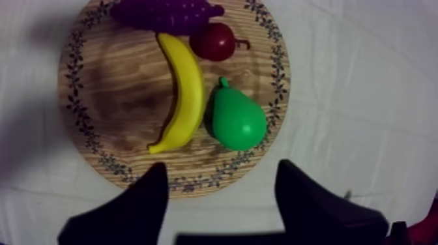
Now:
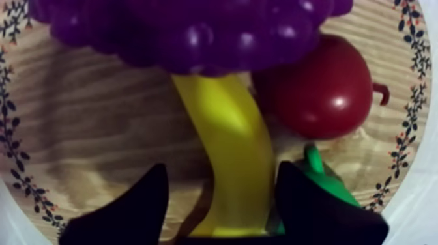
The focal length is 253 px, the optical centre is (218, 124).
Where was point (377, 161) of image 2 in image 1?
[264, 88]
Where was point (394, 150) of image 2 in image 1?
[272, 81]
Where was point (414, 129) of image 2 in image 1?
[282, 69]
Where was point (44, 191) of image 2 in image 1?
[86, 108]
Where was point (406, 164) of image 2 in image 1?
[285, 91]
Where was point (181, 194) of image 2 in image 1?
[161, 106]
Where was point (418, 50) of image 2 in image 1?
[270, 29]
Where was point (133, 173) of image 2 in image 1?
[138, 94]
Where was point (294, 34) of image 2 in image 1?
[198, 16]
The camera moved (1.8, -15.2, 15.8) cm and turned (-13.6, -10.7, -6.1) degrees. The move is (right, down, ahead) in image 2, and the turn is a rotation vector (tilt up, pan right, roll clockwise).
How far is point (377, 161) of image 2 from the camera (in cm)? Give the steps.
Match in image 1: (264, 88)
Lens distortion: too large to triangulate
Depth by eye ≈ 16.5 cm
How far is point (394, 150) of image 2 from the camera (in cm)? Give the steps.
Match in image 1: (272, 81)
Lens distortion: too large to triangulate
Depth by eye ≈ 16.1 cm
